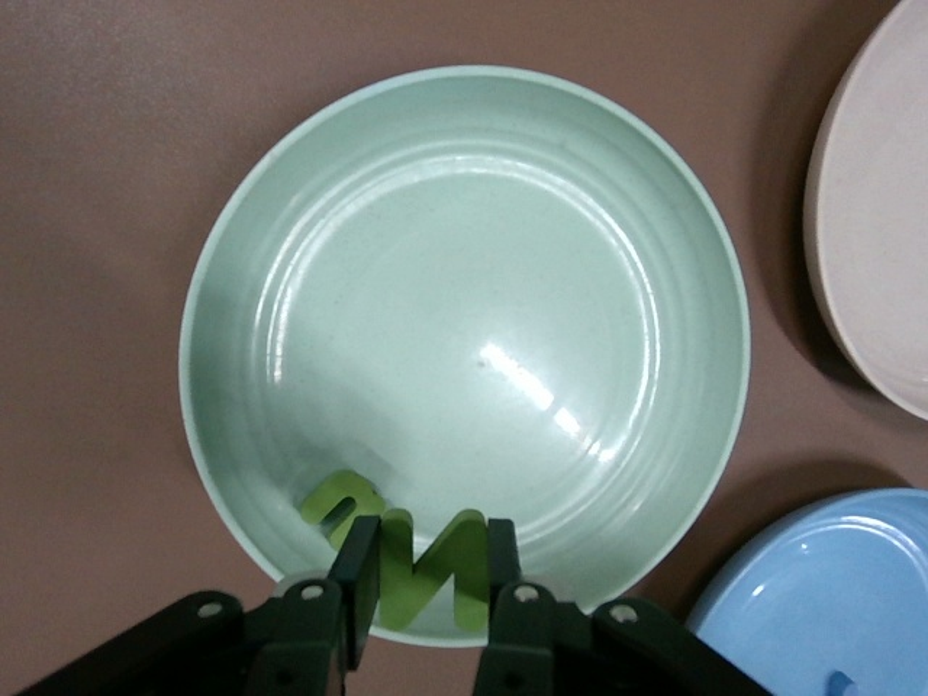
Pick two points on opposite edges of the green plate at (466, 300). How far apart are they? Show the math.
Actual size ~ 19.2 cm
Opposite edges: (189, 438), (737, 266)
Size in the image = sqrt((737 - 189)**2 + (438 - 266)**2) = 574 px
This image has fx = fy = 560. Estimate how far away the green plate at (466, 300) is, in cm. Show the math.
Depth = focal length * actual size / size in the image = 560 * 19.2 / 574 = 18.7 cm
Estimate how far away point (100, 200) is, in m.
0.18
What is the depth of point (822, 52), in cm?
23.1
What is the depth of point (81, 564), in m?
0.20
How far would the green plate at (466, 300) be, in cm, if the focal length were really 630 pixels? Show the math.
Depth = focal length * actual size / size in the image = 630 * 19.2 / 574 = 21.1 cm
